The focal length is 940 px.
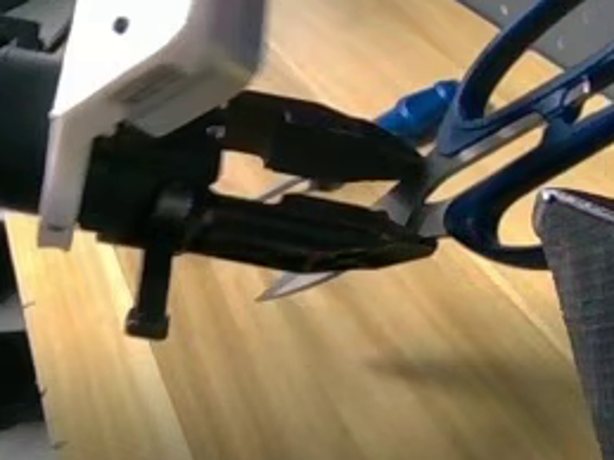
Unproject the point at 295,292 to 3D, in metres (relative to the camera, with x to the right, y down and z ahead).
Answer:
(-0.006, 0.027, 0.407)

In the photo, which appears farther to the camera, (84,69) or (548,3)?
(548,3)

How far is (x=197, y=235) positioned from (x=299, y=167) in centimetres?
5.0

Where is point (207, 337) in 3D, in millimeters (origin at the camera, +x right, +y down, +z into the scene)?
(-43, 45, 398)

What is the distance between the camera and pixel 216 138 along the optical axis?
26.6cm

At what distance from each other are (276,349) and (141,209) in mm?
140

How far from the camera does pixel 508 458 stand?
0.323 metres

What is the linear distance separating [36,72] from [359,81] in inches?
11.40

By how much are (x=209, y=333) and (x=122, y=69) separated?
20.2 cm

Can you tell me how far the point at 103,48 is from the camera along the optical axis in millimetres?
221

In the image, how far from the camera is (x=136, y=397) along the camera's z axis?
38.1 cm

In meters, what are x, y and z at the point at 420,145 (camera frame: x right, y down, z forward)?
(0.053, -0.041, 0.464)

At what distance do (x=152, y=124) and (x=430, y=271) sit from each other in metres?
0.189

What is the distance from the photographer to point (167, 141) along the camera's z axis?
252mm

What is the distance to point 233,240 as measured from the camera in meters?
0.279

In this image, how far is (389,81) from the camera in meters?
0.516

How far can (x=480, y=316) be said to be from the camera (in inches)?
14.67

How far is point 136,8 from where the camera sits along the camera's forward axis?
0.715 ft

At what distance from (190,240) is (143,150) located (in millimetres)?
36
